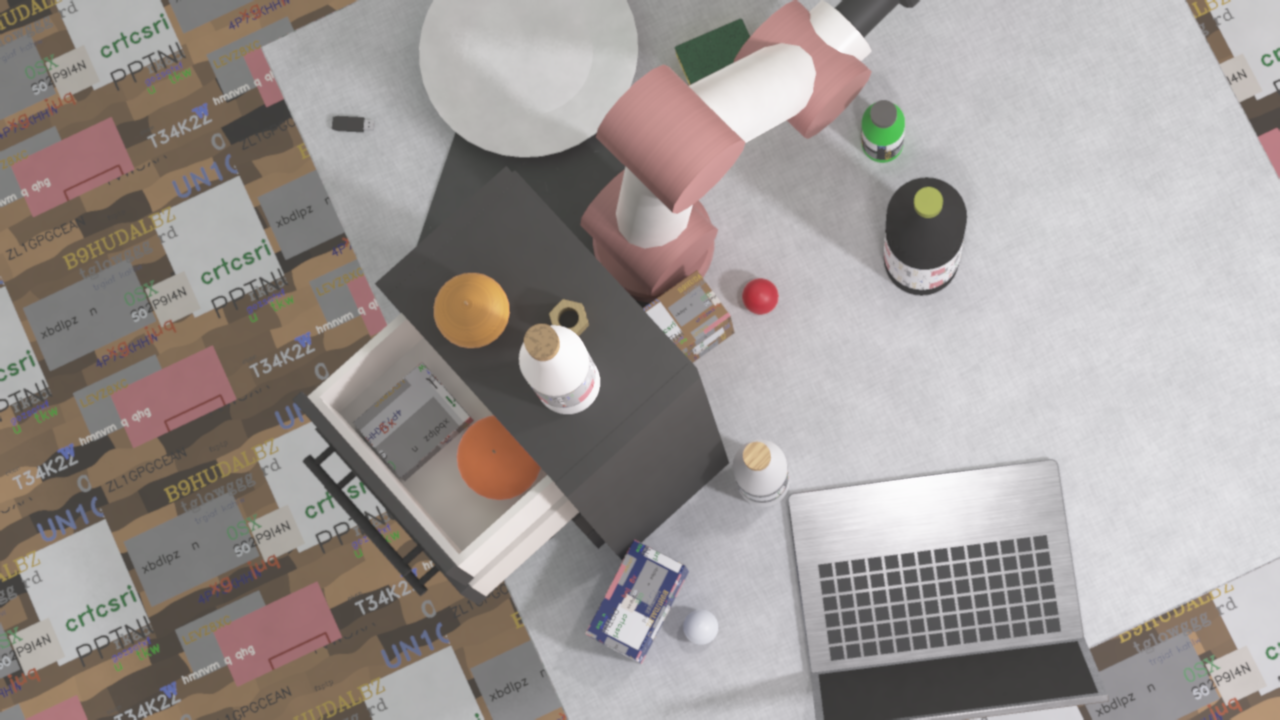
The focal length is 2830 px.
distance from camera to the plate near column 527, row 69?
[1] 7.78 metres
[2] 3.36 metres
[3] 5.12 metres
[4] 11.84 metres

[2]

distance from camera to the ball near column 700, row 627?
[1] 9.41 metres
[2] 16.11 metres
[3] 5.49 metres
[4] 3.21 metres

[4]

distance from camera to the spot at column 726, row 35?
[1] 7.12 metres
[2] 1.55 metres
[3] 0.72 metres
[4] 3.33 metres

[4]

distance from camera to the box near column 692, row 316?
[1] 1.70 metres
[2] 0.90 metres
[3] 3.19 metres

[3]

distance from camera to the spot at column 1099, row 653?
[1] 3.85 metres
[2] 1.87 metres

[1]

